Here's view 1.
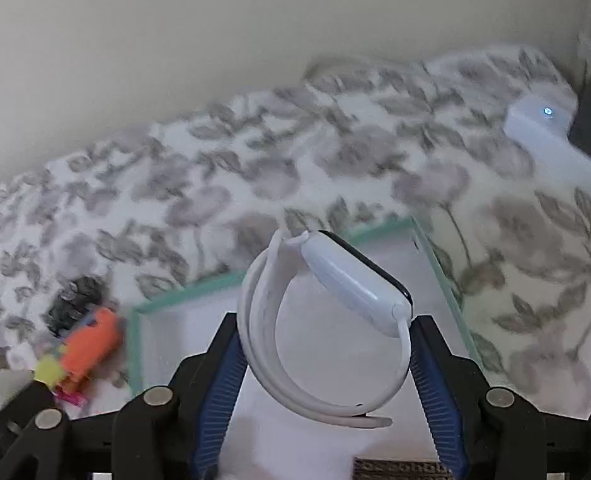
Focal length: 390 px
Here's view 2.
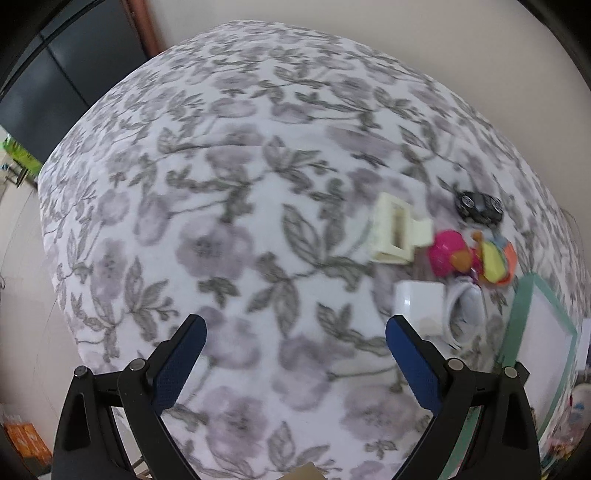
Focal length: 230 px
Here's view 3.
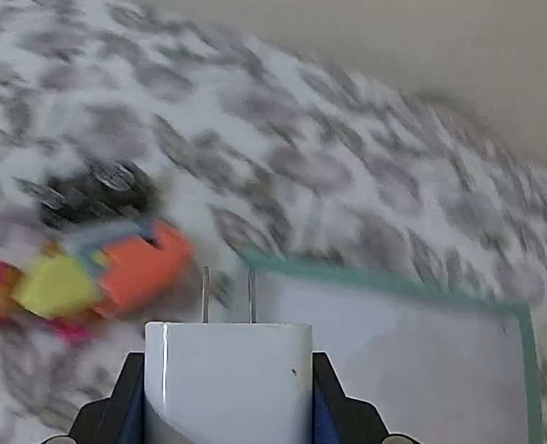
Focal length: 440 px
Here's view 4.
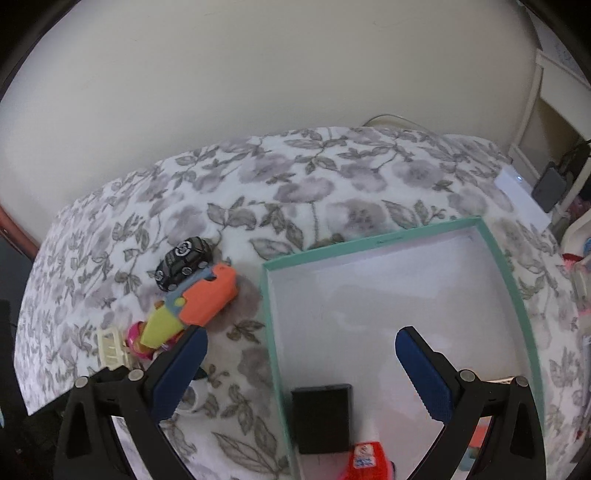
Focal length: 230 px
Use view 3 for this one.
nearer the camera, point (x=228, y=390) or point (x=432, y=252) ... point (x=228, y=390)
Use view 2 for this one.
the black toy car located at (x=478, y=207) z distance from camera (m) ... 0.177
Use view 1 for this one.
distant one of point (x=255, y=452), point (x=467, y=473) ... point (x=255, y=452)
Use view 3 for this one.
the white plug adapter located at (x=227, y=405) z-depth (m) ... 0.095
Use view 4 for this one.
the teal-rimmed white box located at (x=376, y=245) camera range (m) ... 0.194
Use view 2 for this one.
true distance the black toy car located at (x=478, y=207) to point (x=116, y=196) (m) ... 0.411
